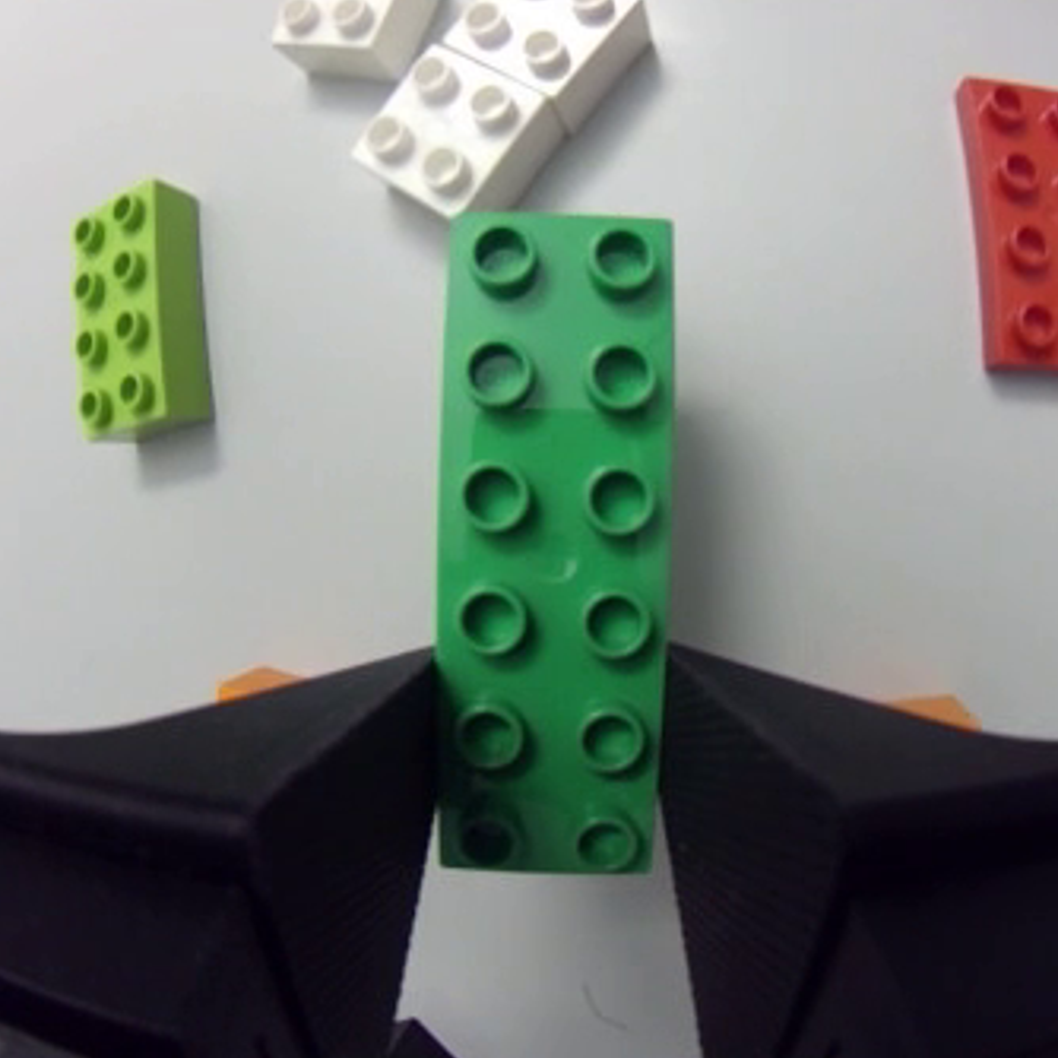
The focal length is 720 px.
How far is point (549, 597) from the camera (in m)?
0.092
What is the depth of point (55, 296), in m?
0.186
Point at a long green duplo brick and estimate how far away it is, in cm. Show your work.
Pixel: (559, 331)
Endpoints: (437, 540), (665, 546)
Apparent size = √((665 - 437)² + (546 - 540)²) = 228 px
Physical size ≈ 3.0 cm
Distance = focal length · physical size / apparent size = 720 · 3.0 / 228 = 9.5 cm
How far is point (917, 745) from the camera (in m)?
0.047
